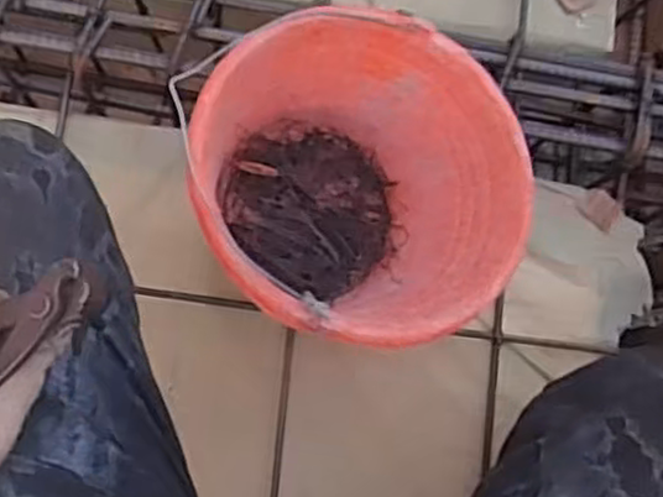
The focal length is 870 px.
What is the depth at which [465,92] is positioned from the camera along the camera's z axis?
64.3 centimetres

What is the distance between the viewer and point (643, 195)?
99.9 cm

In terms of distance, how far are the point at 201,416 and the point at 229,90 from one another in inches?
11.27

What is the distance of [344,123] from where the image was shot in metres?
0.746

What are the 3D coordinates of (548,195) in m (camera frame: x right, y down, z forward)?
(0.191, -0.046, 0.792)

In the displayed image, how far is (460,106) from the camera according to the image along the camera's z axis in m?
0.652

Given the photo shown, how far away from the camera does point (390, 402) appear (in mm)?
745

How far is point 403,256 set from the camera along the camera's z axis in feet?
2.387

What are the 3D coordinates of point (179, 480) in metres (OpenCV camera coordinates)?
(-0.091, 0.138, 0.506)

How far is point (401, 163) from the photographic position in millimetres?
733

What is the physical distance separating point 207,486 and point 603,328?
37.5cm

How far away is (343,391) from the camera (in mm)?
747

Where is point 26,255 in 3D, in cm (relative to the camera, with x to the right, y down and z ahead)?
(-17.5, 0.4, 48.5)

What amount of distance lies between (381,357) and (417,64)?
0.251m

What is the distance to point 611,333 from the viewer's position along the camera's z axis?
791mm
